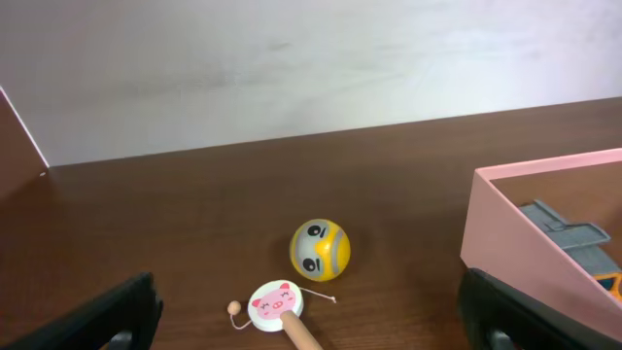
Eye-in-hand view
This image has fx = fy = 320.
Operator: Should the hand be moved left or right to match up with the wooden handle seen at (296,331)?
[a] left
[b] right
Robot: [a] left
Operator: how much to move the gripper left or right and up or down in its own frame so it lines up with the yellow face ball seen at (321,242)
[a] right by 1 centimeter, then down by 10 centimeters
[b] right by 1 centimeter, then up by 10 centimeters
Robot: [a] right by 1 centimeter, then down by 10 centimeters
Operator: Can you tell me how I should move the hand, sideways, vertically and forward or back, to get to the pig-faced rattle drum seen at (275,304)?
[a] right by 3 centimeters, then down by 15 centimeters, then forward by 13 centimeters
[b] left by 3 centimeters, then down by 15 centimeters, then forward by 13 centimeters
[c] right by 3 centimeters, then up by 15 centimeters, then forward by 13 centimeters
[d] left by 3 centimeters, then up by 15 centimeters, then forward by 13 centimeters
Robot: [b] left by 3 centimeters, then down by 15 centimeters, then forward by 13 centimeters
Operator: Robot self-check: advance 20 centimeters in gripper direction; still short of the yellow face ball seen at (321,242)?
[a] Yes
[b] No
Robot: [b] No
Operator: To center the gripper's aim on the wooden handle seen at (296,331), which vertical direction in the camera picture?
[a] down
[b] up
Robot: [a] down
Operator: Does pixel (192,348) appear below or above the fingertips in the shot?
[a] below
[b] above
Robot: [a] below
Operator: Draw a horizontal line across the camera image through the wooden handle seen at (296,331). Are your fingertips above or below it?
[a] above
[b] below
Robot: [a] above
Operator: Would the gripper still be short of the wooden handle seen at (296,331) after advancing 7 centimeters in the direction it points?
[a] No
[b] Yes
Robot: [b] Yes
